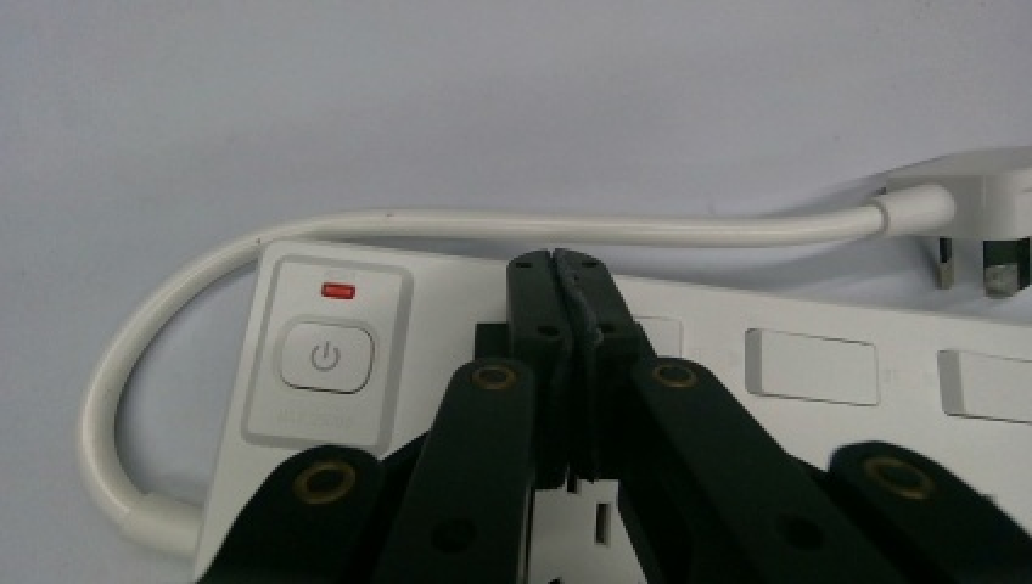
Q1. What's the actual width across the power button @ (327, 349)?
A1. About 0.018 metres

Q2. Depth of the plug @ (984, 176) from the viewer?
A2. About 0.119 metres

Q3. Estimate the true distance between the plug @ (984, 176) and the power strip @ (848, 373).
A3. About 0.056 metres

